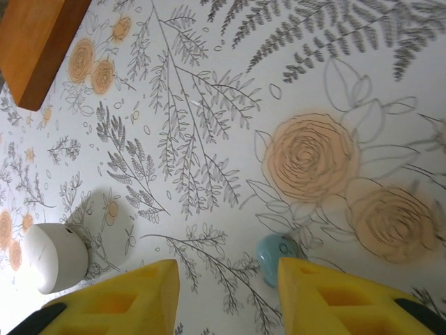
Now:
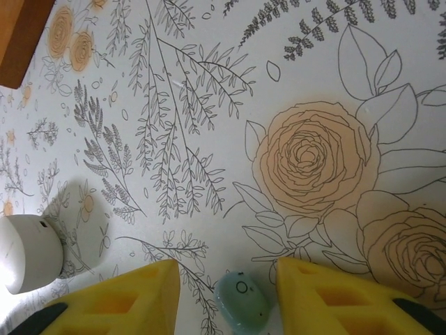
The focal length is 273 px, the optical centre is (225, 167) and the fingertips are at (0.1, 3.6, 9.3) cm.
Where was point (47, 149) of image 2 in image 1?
[69, 164]
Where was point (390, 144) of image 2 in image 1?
[366, 143]
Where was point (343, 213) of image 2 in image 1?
[335, 196]
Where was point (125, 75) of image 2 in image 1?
[146, 97]
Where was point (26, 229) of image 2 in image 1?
[56, 235]
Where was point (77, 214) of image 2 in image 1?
[101, 220]
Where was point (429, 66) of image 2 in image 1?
[389, 86]
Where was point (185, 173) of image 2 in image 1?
[204, 176]
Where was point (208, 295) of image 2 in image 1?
[228, 275]
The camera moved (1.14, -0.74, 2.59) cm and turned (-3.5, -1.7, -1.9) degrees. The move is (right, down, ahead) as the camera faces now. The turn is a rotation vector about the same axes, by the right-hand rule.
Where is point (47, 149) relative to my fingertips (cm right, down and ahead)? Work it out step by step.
Same point in image 1: (69, 164)
Lens distortion: small
Without the rotation = (69, 164) rotated by (3.5, 1.7, 1.9) degrees = (80, 142)
Shift in x = 80 − 47 = 33 px
Pixels from centre = 80 − 225 = -145 px
Depth = (focal length × move right − pixels from centre × move ahead) / shift = (273 × 1.14 − (-145) × 2.59) / 33 = (311.22 − (-375.55)) / 33 = 686.77 / 33 = 20.8 cm
Right of the camera = (x − centre x) × depth / focal length = (47 − 225) × 20.8 / 273 = -13.6 cm
Down from the camera = (y − centre y) × depth / focal length = (149 − 167) × 20.8 / 273 = -1.4 cm
Offset = (right, down, depth) − fingertips = (-13.6, -1.4, 20.8) − (0.1, 3.6, 9.3) = (-13.7, -5.0, 11.5) cm
Would the fingertips close on that exact spot? no
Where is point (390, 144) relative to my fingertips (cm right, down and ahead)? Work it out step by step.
Same point in image 1: (366, 143)
Lens distortion: small
Without the rotation = (366, 143) rotated by (3.5, 1.7, 1.9) degrees = (378, 131)
Shift in y = 131 − 144 = -13 px
Pixels from centre = 131 − 167 = -36 px
Depth = (focal length × move down − pixels from centre × move ahead) / shift = (273 × (-0.74) − (-36) × 2.59) / (-13) = (-202.02 − (-93.24)) / (-13) = -108.78 / (-13) = 8.4 cm
Right of the camera = (x − centre x) × depth / focal length = (390 − 225) × 8.4 / 273 = 5.1 cm
Down from the camera = (y − centre y) × depth / focal length = (144 − 167) × 8.4 / 273 = -0.7 cm
Offset = (right, down, depth) − fingertips = (5.1, -0.7, 8.4) − (0.1, 3.6, 9.3) = (5.0, -4.3, -0.9) cm
Would the fingertips close on that exact spot? no
